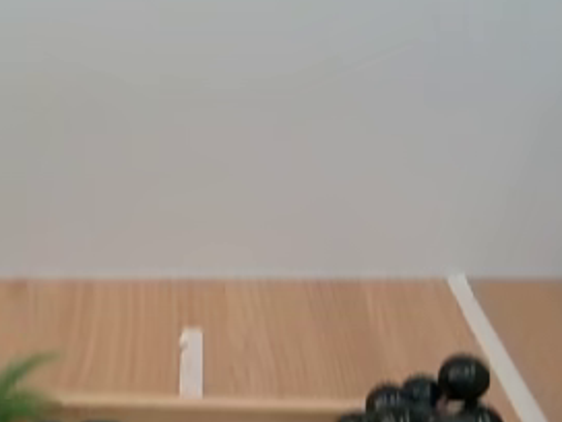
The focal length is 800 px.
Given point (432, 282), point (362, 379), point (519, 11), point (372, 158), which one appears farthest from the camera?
point (432, 282)

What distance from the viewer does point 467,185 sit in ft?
1.606

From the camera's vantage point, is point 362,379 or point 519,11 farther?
point 519,11

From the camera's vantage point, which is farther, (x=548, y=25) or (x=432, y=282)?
(x=432, y=282)

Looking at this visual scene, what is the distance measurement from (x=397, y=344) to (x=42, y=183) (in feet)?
0.736

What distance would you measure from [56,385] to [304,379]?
0.417 ft

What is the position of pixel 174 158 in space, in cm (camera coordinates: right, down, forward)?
(-6.3, -3.1, 46.6)

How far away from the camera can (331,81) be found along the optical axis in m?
0.455

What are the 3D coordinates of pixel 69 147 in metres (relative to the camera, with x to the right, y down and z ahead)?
(-0.124, -0.037, 0.458)

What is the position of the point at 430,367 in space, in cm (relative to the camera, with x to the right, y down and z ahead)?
(7.7, 8.2, 43.0)

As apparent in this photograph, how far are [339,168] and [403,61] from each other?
2.76 inches

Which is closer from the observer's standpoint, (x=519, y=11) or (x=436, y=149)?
(x=519, y=11)

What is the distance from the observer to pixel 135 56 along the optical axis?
438 millimetres

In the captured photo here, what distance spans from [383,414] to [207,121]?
21.7 cm

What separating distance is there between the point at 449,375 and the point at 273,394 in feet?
0.321

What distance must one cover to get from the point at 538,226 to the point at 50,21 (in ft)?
1.014

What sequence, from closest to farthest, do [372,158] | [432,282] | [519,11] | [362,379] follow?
[362,379], [519,11], [372,158], [432,282]

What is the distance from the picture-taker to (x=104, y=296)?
0.479 metres

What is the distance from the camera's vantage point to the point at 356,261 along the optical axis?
506 mm

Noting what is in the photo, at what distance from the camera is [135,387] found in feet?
1.313

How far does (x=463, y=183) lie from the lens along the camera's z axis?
0.489m

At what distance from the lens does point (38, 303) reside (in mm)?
467

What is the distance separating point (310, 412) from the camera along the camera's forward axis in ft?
1.168
